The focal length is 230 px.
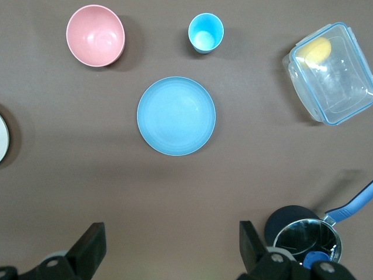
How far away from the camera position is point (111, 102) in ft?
1.961

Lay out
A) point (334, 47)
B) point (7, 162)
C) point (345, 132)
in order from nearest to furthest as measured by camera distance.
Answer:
point (334, 47) → point (345, 132) → point (7, 162)

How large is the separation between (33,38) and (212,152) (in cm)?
54.7

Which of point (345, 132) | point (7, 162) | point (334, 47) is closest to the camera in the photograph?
point (334, 47)

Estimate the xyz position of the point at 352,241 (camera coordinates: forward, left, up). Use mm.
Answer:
(632, -469, -285)

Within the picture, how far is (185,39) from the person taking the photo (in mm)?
569

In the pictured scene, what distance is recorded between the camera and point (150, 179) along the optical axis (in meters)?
0.625

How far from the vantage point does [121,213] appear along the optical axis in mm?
642

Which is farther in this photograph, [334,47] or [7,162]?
[7,162]

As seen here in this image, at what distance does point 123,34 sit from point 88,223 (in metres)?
0.518

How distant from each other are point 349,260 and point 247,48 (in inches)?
25.94

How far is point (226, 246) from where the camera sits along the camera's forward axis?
64.9cm

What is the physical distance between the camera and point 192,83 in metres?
0.580

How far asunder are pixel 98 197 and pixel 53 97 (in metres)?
0.294

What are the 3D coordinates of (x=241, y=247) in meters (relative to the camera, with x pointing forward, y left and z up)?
(0.143, -0.035, -0.068)

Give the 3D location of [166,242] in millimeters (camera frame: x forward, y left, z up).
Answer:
(652, 58, -296)

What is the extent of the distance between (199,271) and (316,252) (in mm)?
325

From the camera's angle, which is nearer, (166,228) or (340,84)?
(340,84)

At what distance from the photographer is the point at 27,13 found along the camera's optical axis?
57.1 cm

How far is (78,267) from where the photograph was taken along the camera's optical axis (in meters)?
0.114

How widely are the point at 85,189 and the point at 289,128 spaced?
0.581 meters

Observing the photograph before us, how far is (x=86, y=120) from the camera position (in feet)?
1.990

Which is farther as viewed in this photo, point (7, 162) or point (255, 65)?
point (7, 162)
